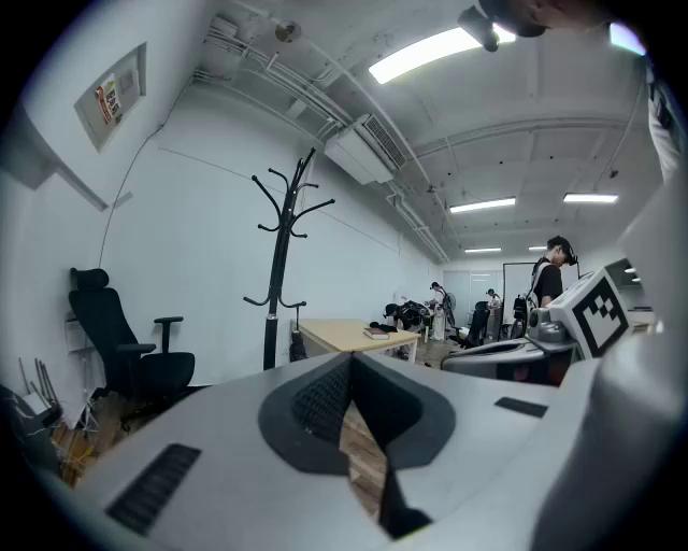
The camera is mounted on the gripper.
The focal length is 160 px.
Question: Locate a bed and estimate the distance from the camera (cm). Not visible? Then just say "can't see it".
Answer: can't see it

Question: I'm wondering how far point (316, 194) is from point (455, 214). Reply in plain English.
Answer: I get 424 cm.

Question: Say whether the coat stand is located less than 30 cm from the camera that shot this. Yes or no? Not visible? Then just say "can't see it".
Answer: No

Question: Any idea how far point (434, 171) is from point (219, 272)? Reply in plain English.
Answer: Around 395 cm, point to point.

